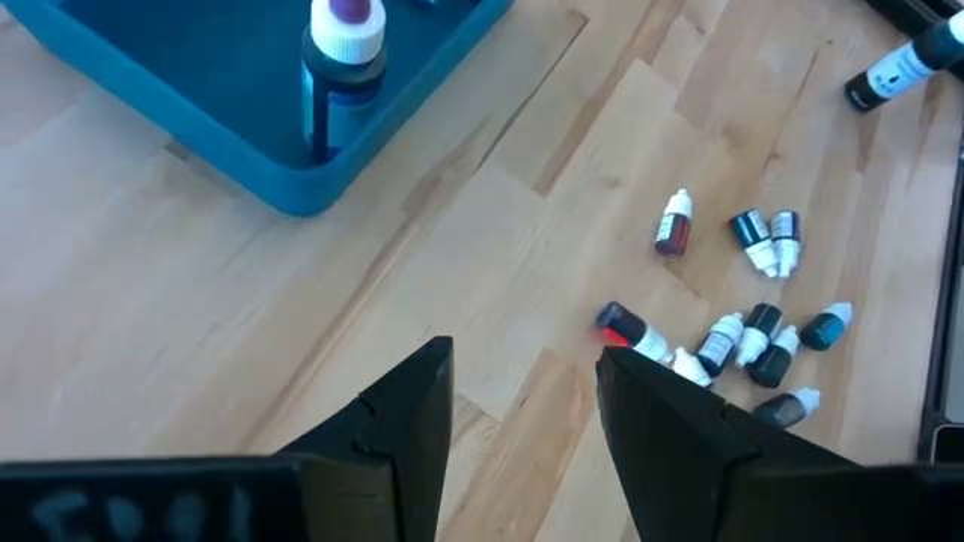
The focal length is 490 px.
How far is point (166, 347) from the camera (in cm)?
21.2
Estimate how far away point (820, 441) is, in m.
0.316
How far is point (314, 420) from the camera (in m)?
0.223
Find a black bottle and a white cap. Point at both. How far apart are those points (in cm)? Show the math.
Black bottle: pixel (931, 51), depth ~ 38.2 cm
White cap: pixel (350, 42), depth ~ 18.5 cm
Gap across the image ~ 41.3 cm
Depth gap = 38.2 - 18.5 = 19.7 cm
Straight-line distance = sqrt(gap across the image**2 + depth gap**2) = sqrt(41.3**2 + 19.7**2) = 45.8 cm
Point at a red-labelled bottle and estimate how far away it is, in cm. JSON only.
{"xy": [678, 216], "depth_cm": 30.9}
